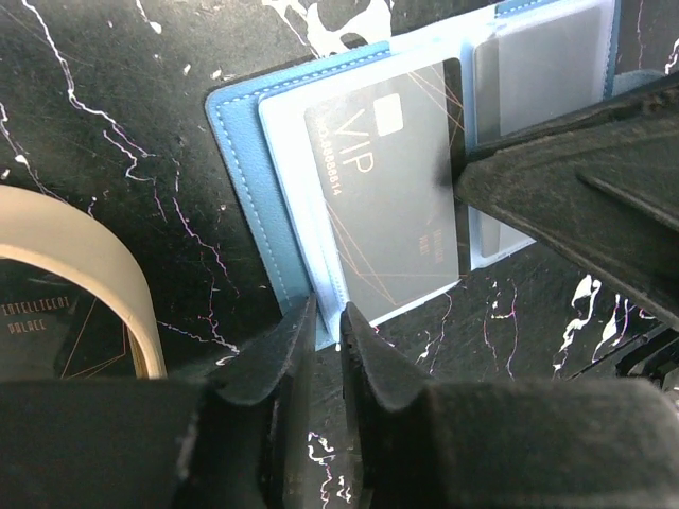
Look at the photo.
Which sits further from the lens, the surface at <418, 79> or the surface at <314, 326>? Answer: the surface at <314, 326>
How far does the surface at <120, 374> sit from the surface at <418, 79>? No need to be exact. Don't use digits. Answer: thirteen centimetres
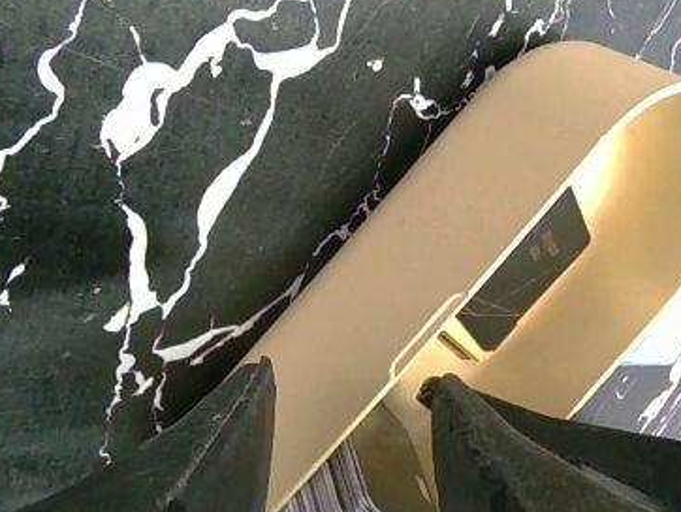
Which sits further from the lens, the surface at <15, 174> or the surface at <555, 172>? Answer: the surface at <555, 172>
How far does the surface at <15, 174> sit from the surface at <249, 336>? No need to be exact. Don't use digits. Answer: eight centimetres
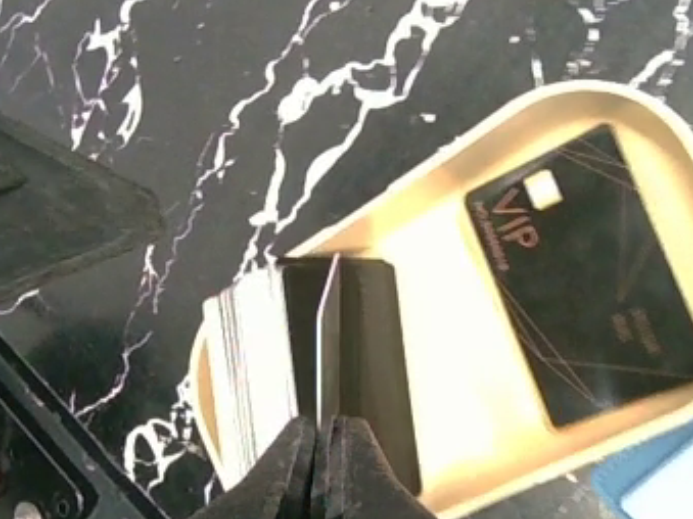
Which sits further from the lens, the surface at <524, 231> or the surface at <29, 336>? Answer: the surface at <29, 336>
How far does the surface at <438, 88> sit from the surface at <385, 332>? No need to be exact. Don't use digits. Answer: nine centimetres
